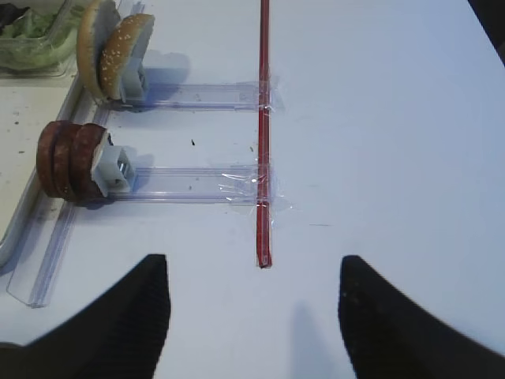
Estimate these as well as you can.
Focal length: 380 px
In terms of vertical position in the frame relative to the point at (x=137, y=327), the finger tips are further up.
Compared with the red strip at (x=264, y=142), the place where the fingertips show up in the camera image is lower.
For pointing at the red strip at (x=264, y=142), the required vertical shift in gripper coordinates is down.
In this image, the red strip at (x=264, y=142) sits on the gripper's right.
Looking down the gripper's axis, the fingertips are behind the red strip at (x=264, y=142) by 26.2cm.
